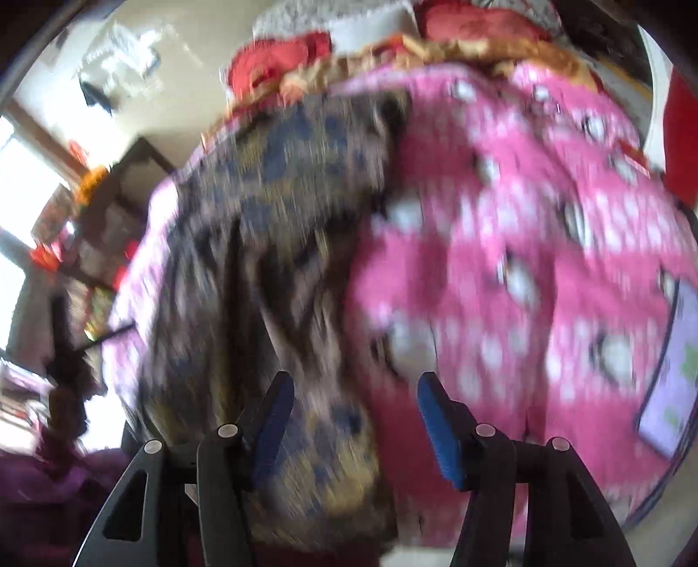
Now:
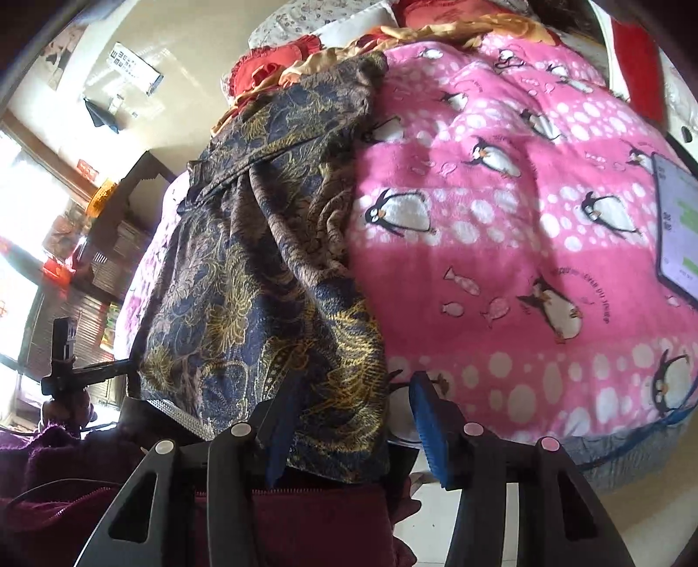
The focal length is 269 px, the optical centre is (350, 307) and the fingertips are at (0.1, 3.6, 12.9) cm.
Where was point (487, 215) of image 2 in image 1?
[495, 361]
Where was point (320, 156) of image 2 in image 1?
[321, 226]
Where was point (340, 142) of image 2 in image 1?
[345, 214]
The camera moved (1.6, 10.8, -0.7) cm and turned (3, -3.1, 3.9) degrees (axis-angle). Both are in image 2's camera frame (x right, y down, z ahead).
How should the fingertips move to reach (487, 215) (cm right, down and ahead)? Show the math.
Same point in image 1: (495, 361)
Lens distortion: too large to triangulate
Depth ≈ 16.9 cm
Right of the camera ≈ 9.9 cm
Down from the camera ≈ -6.7 cm
Offset = (right, down, depth) - fingertips = (9.9, -6.7, 16.9) - (0.1, 3.6, 12.9) = (9.8, -10.3, 4.0) cm
Between the fingers? no
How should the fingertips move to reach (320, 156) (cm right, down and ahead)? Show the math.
Same point in image 1: (321, 226)
Lens distortion: too large to triangulate
Depth ≈ 25.5 cm
Right of the camera ≈ -3.2 cm
Down from the camera ≈ -16.2 cm
Offset = (right, down, depth) - fingertips = (-3.2, -16.2, 25.5) - (0.1, 3.6, 12.9) = (-3.3, -19.8, 12.6) cm
Between the fingers? no
